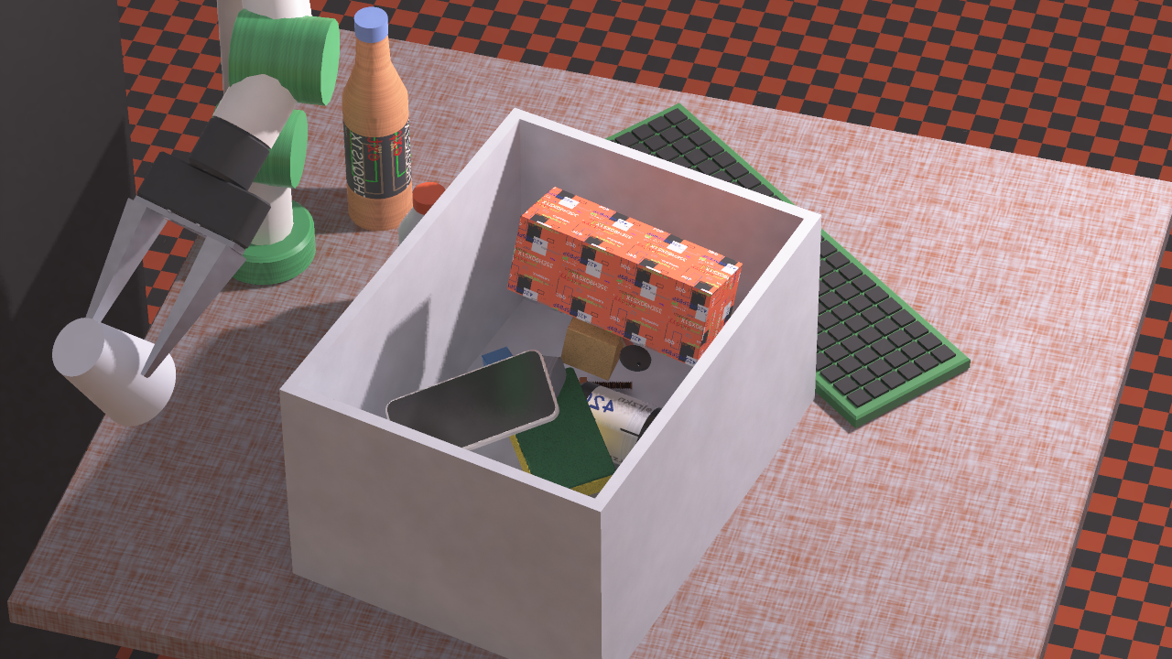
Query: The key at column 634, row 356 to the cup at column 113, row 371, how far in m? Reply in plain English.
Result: My estimate is 0.49 meters.
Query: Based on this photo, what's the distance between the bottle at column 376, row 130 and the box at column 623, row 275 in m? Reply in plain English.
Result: Close to 0.39 meters.
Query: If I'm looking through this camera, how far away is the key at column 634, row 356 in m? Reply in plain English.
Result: It's roughly 3.95 meters from the lens.
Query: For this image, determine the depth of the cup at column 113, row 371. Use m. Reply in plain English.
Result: 3.70 meters, roughly.
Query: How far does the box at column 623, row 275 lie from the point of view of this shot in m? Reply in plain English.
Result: It's roughly 3.93 meters from the lens.
